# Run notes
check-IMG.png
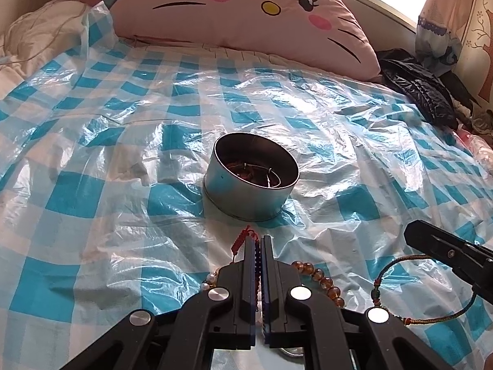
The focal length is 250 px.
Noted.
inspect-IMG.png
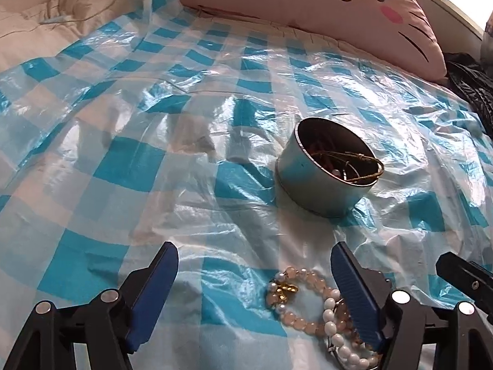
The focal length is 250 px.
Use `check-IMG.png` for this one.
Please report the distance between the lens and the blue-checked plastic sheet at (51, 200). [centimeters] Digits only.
19.2
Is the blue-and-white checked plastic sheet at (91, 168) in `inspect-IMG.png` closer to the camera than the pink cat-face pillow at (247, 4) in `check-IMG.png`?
Yes
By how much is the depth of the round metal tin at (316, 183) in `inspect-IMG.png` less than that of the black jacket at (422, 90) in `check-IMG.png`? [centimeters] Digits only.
62.2
